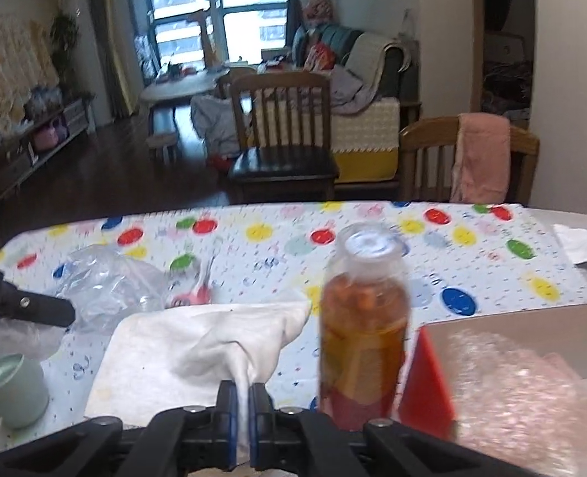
* **deeper of the spot at <241, 184> and the spot at <51, 266>:** The spot at <241, 184>
* **the spot at <204, 199> camera range:** 2.48 m
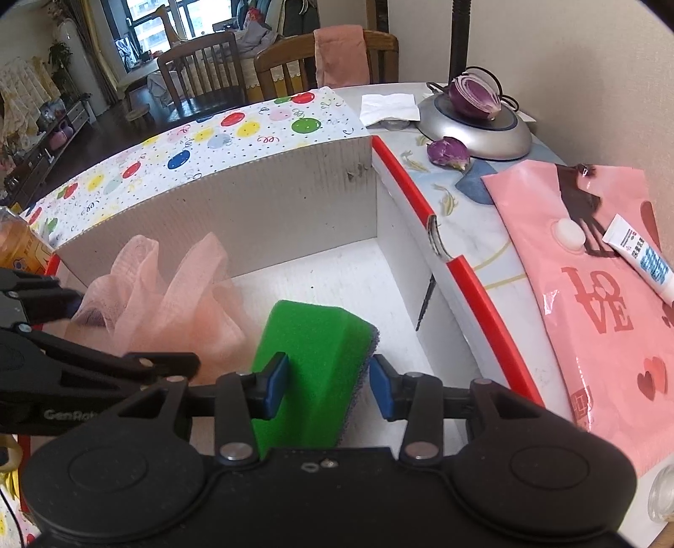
* **deeper of the spot at <366, 176> and the spot at <446, 40>:** The spot at <446, 40>
* **the spot at <171, 82> camera range:** 1.28 m
